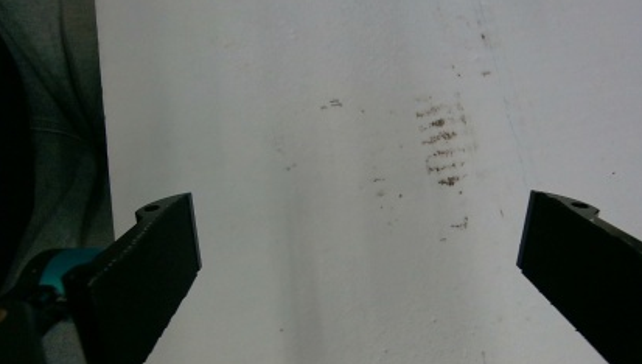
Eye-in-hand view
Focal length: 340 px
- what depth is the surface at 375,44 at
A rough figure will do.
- 26 cm
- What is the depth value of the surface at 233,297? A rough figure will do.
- 22 cm
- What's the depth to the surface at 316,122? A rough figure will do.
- 25 cm
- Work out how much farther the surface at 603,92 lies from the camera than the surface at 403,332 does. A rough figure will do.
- 5 cm
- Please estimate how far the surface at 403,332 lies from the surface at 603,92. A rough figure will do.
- 26 cm
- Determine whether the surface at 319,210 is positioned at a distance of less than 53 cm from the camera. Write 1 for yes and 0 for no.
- 1
